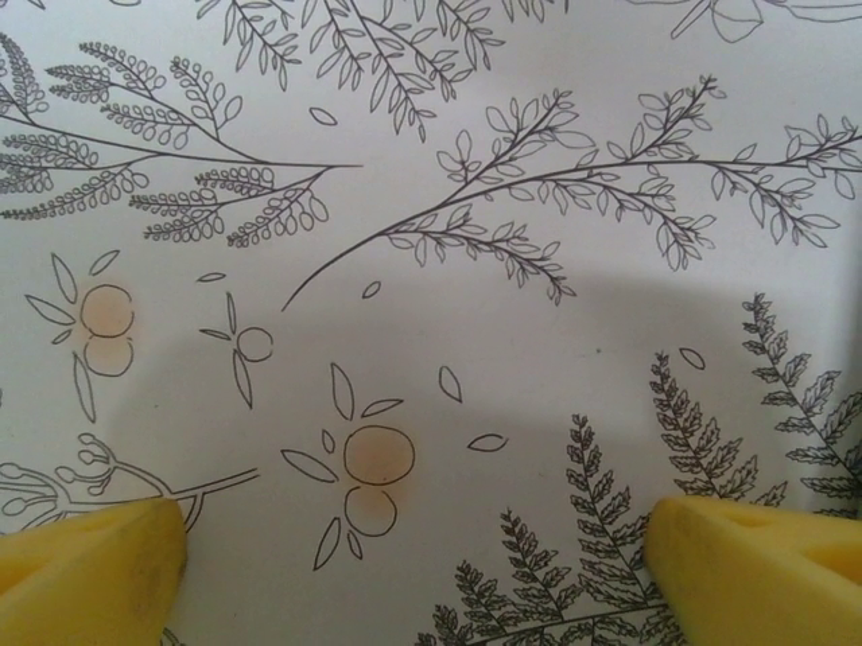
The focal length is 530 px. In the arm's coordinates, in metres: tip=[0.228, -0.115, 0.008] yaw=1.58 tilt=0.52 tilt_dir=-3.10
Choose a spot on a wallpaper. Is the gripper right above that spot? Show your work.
Wallpaper: at (414, 288)
Where the gripper would land: (445, 515)
Offset right in the image: about -0.006 m
Offset up in the image: about 0.040 m
Image right, in the arm's axes = (cos(yaw), sin(yaw)) = (cos(1.58), sin(1.58)) = (-0.009, 1.000)
Image up, in the arm's axes = (-sin(yaw), cos(yaw)) = (-1.000, -0.009)
Move = offset right * image right + offset up * image up = -0.006 * (-0.009, 1.000) + 0.040 * (-1.000, -0.009) = (-0.040, -0.006) m
Goal = tip + move = (0.228, -0.115) + (-0.040, -0.006) = (0.188, -0.121) m
Distance to move = sqrt((-0.040)^2 + (-0.006)^2) = 0.040 m
Lined up (within 0.02 m)? 0.040 >= 0.02, so no
